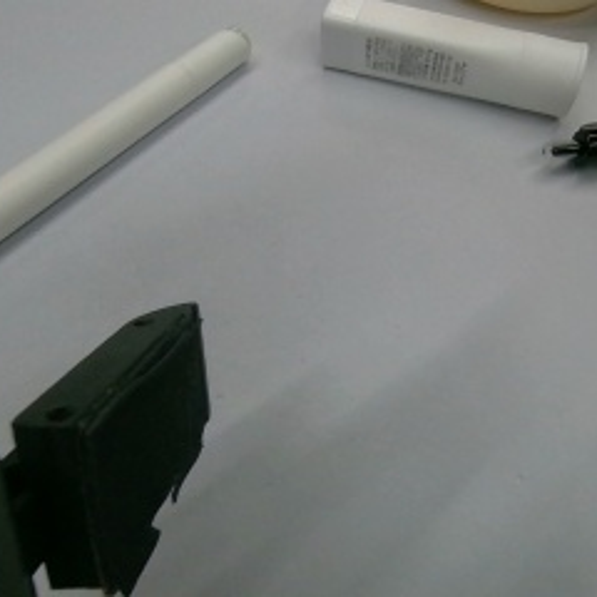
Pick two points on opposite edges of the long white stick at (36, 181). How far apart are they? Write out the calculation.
Actual span: about 1.3 cm
Edges: (23, 162), (51, 203)
Span in pixels = sqrt((51 - 23)^2 + (203 - 162)^2) = 50 px
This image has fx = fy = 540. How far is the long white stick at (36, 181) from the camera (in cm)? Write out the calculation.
Distance = focal length * actual span / span in pixels = 540 * 1.3 / 50 = 14.0 cm
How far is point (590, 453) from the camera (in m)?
0.13
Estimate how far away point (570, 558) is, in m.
0.12
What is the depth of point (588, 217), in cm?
17.1
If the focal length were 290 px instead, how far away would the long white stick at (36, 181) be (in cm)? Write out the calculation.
Distance = focal length * actual span / span in pixels = 290 * 1.3 / 50 = 7.5 cm
